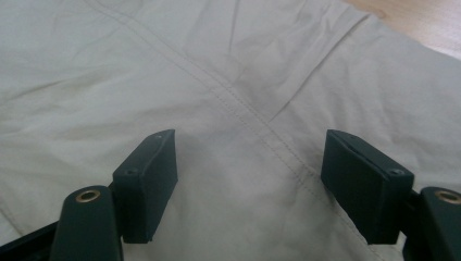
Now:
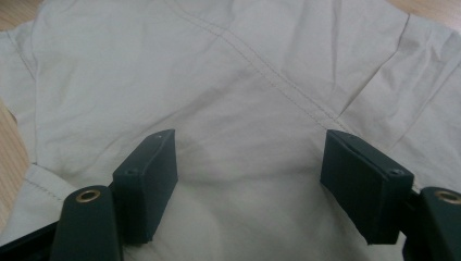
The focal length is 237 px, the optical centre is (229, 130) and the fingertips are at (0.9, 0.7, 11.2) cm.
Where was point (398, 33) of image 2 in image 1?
[298, 8]
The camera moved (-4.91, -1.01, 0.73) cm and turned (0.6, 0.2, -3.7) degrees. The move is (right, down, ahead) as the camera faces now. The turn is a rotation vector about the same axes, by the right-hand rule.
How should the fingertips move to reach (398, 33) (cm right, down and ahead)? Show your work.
Same point in image 1: (298, 8)
Lens distortion: small
With the camera's turn undone = (298, 8) rotated by (-0.6, -0.2, 3.7) degrees = (304, 16)
Parallax in x = 304 - 398 = -94 px
Pixels from centre = 304 - 229 = 75 px
Depth = (focal length · move right - pixels from centre · move ahead) / parallax = (237 · (-4.91) - 75 · 0.73) / (-94) = (-1163.67 - 54.75) / (-94) = -1218.42 / (-94) = 13.0 cm
Right of the camera ≈ 9.4 cm
Down from the camera ≈ -5.4 cm
From the fingertips = (right, down, depth) - fingertips = (9.4, -5.4, 13.0) - (0.9, 0.7, 11.2) = (8.5, -6.1, 1.8) cm
Would the fingertips close on that exact spot? no
